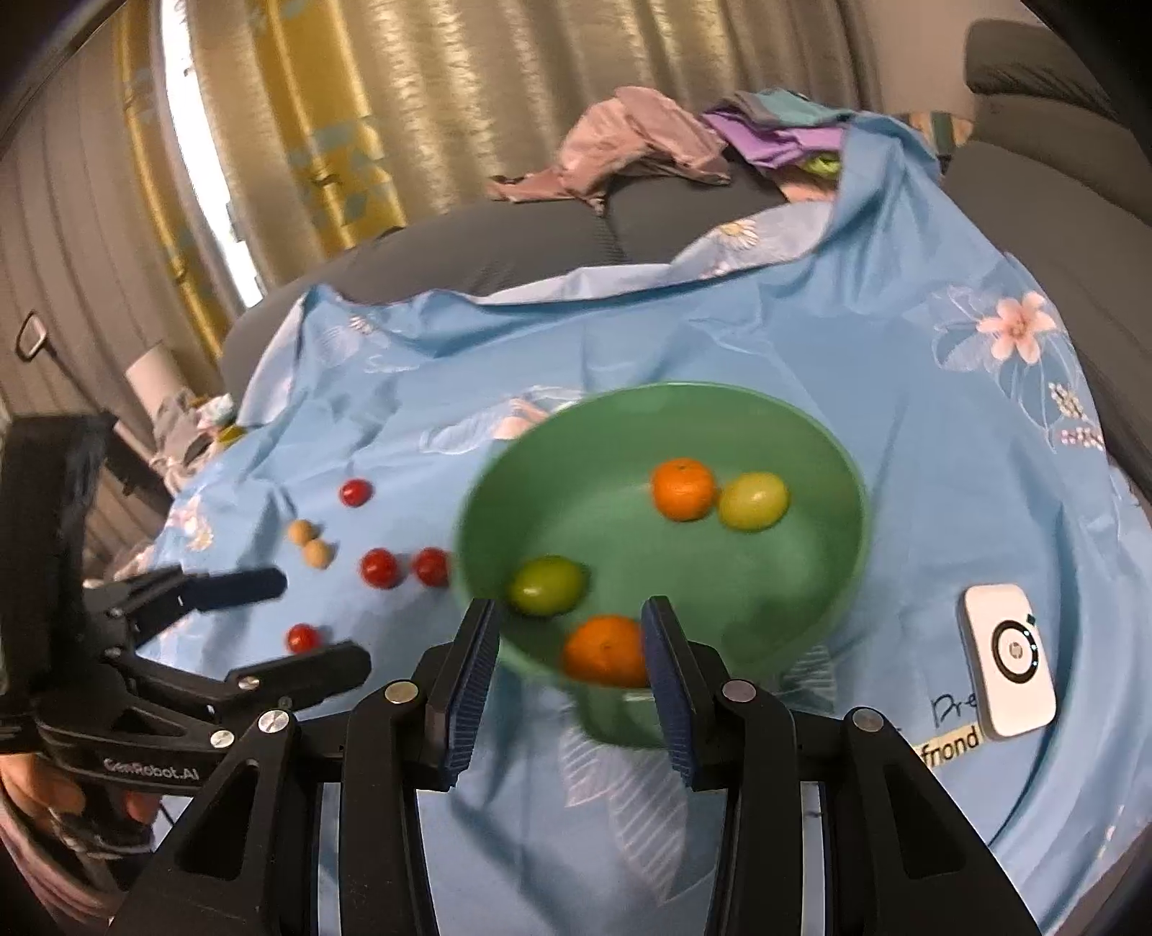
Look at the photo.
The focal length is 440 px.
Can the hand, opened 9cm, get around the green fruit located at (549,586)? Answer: Yes.
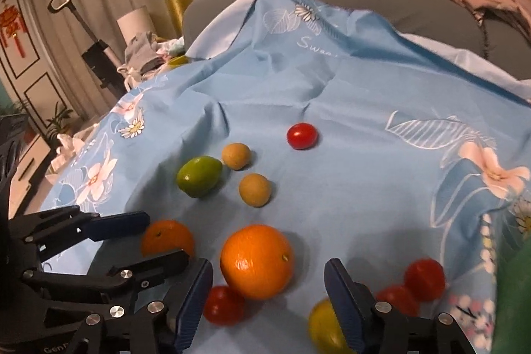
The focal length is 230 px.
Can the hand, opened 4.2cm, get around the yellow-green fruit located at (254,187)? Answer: Yes.
